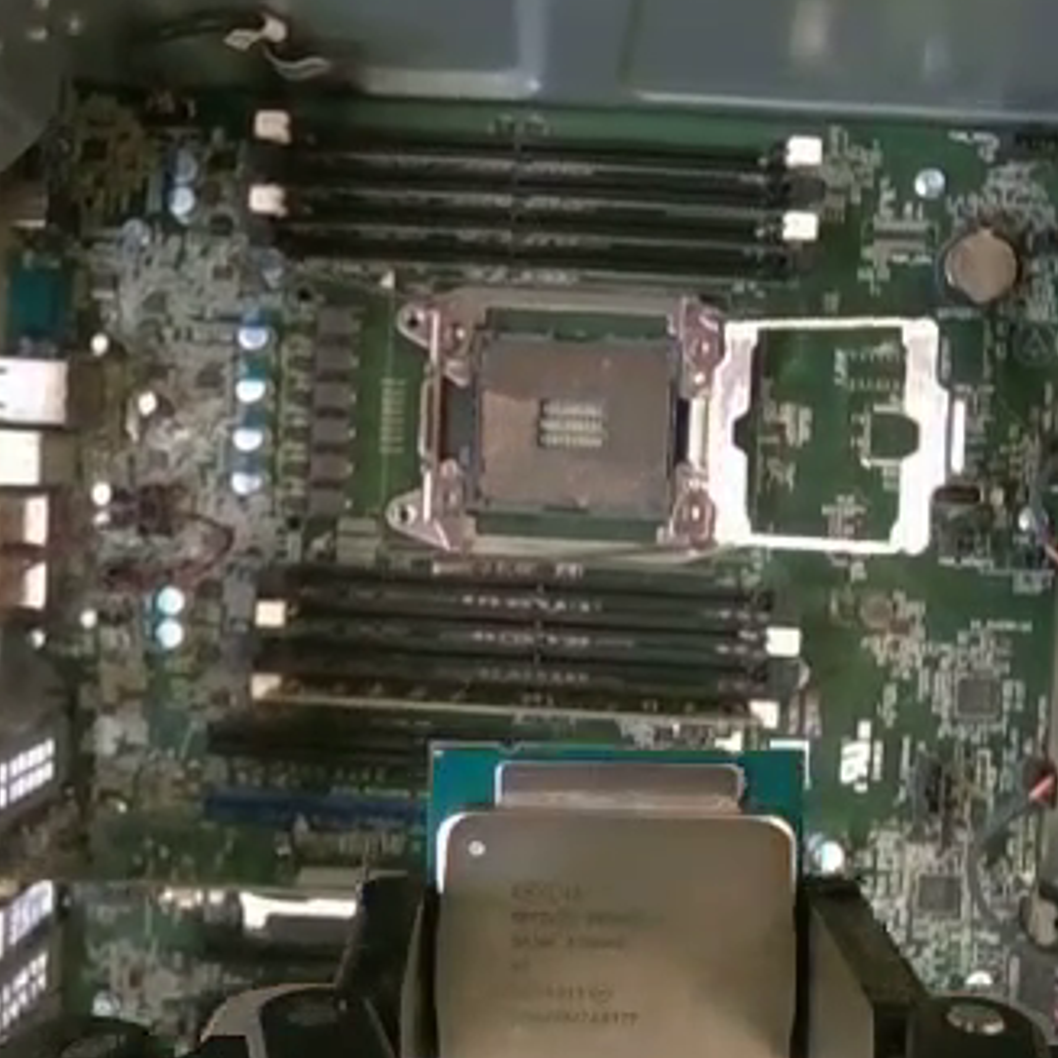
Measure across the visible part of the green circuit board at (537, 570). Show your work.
Physical size ≈ 28.5 cm
Endpoints: (73, 557), (1053, 586)
Size in the image = √((1053 - 73)² + (586 - 557)²) = 980 px
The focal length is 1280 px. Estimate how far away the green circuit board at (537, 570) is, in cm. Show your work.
Depth = focal length × physical size / size in the image = 1280 × 28.5 / 980 = 37.2 cm
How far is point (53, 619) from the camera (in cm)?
37.0
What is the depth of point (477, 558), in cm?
37.1
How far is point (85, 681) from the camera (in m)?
0.376
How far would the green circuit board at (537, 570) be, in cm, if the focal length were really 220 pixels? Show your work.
Depth = focal length × physical size / size in the image = 220 × 28.5 / 980 = 6.4 cm
